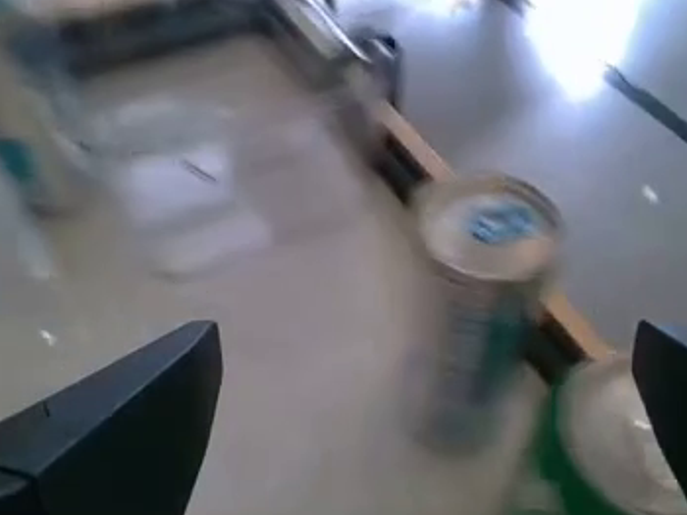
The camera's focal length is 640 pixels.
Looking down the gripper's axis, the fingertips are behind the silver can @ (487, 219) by 5 inches.
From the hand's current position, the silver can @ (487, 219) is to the right.
